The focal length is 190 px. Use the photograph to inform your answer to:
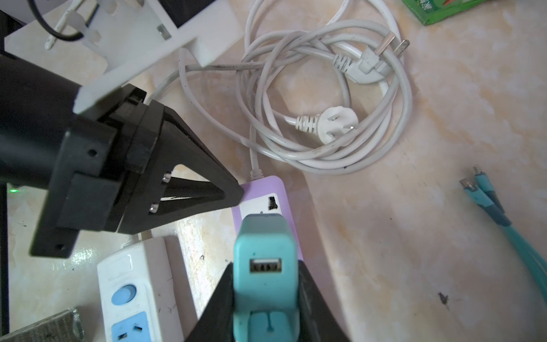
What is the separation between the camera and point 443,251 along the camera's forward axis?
15.9 cm

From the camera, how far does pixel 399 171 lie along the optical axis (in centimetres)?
17.7

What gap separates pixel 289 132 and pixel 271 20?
141 millimetres

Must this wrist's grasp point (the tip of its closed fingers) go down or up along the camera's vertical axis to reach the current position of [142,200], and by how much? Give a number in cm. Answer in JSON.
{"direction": "up", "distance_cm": 2.9}

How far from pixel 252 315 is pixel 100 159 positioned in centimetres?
8.2

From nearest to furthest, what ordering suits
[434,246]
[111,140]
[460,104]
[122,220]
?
[111,140] → [122,220] → [434,246] → [460,104]

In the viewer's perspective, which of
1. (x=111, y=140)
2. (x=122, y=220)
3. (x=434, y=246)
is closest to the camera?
(x=111, y=140)

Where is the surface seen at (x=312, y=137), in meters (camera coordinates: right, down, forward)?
(0.048, -0.024, 0.195)

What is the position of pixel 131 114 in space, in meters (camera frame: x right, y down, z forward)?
(-0.068, -0.023, 0.098)

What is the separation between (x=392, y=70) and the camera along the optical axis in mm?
174

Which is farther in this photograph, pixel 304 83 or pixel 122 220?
pixel 304 83

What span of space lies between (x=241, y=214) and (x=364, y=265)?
4.50 inches

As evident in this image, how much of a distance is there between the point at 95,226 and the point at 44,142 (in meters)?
0.041

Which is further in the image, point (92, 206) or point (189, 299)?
point (189, 299)

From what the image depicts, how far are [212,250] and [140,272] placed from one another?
0.061 m

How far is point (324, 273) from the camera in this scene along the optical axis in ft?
0.555

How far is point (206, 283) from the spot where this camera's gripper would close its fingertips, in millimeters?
119

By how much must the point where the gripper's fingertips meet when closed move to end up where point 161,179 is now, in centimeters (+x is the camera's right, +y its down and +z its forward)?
(-6.0, -4.1, 1.8)

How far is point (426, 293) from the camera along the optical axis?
0.154 meters

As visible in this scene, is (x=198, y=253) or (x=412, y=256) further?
(x=198, y=253)

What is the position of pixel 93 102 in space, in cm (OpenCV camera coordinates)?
(-8.1, -2.6, 8.9)

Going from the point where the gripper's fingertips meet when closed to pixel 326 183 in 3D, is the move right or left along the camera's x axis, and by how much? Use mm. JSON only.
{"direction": "right", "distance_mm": 59}

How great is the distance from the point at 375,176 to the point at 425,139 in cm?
5.7

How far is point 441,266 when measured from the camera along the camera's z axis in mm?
156

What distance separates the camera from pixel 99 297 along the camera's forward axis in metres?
0.197

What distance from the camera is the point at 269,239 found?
7.5 cm

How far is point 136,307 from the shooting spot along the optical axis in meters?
0.160
